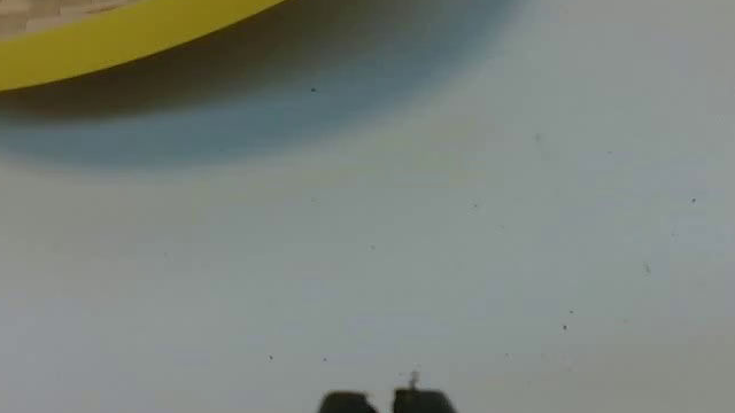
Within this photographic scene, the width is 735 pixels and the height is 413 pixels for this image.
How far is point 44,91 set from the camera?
16.11 inches

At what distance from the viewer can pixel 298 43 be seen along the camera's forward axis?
1.384 feet

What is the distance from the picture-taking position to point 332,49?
1.369 feet

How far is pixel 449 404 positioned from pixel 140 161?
0.15m

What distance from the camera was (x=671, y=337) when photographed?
0.29 meters

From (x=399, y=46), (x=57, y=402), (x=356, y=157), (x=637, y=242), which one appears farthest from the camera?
(x=399, y=46)

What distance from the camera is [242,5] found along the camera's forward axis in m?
0.31

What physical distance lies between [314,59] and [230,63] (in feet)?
0.11

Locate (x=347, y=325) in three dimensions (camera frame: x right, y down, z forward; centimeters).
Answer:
(-0.6, 3.5, 30.6)

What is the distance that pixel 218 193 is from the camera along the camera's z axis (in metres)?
0.35

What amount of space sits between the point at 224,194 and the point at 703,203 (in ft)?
0.52

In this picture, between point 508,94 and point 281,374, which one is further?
point 508,94

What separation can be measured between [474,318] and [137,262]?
0.361ft

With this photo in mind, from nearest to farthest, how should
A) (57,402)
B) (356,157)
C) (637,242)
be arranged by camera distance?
(57,402)
(637,242)
(356,157)

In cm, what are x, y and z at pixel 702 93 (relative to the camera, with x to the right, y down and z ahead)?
(12.2, -4.1, 37.9)

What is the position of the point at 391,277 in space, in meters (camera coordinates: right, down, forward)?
(0.007, 0.022, 0.319)

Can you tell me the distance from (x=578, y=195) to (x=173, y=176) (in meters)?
0.14

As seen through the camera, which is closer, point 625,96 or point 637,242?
point 637,242

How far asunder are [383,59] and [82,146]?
120 millimetres

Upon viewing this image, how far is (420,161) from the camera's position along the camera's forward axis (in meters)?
0.36

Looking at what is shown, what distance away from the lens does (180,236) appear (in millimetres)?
339

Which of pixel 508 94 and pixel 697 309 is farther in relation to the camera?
pixel 508 94

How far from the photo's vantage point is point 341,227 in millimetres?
338
